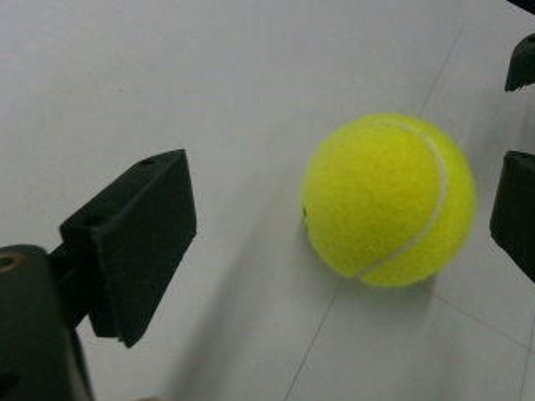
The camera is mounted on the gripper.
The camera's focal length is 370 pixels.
- How far should the jaws open to grab the tennis ball? (Unit: mm) Roughly is fine.
- 60 mm
- Report the depth value at the tennis ball. (Unit: mm) Roughly is fine.
- 113 mm
